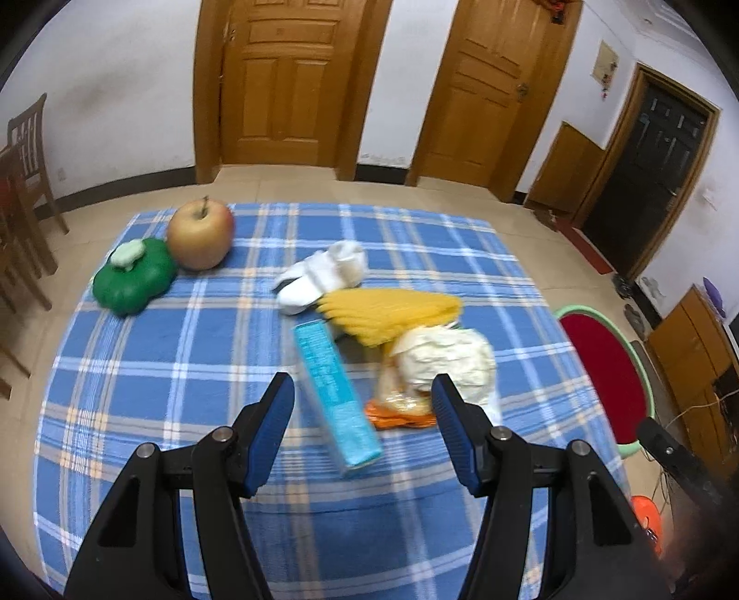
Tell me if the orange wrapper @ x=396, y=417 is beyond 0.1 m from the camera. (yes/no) Yes
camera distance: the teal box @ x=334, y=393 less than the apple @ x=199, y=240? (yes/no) Yes
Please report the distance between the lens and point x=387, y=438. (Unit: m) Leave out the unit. 0.175
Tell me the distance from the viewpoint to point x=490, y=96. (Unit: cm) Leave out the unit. 149.3
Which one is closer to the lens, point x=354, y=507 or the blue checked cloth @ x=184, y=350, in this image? point x=354, y=507
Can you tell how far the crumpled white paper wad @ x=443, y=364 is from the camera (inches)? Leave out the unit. 6.1
